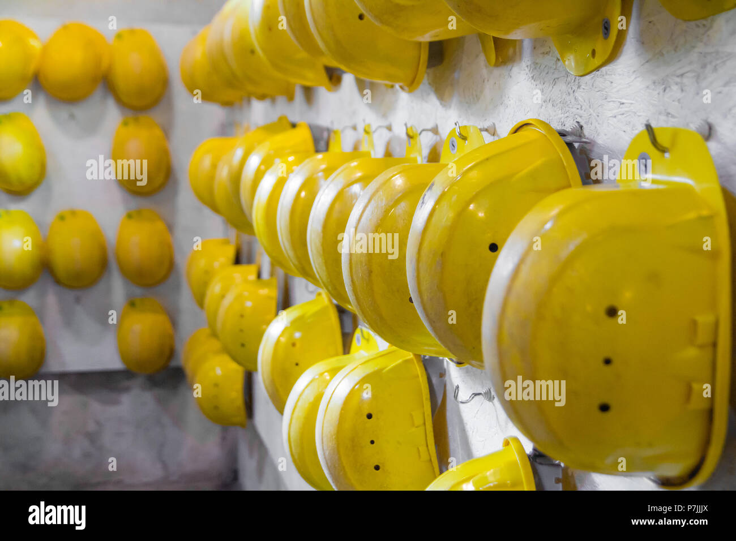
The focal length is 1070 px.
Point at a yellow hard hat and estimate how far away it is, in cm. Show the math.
Position in the image: (620, 318)
Edge pixels: (603, 472), (650, 127)
Apparent span = √((650 − 603)² + (472 − 127)²) = 348 px
True span ≈ 27.0 cm
Distance from the camera = focal length × true span / apparent span = 1070 × 27.0 / 348 = 83.0 cm
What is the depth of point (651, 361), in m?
0.820
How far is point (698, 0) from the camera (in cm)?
87.2
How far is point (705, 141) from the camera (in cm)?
88.9
